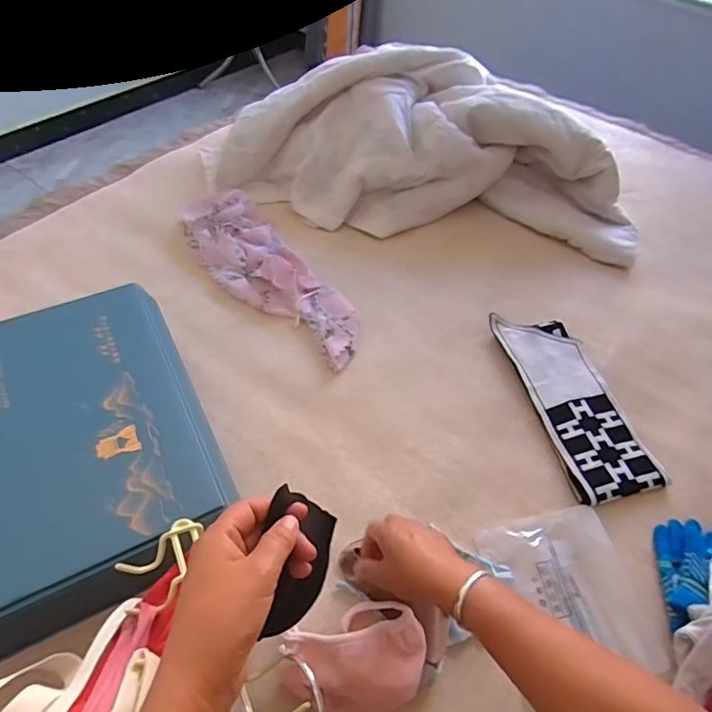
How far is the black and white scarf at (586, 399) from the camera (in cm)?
71.1
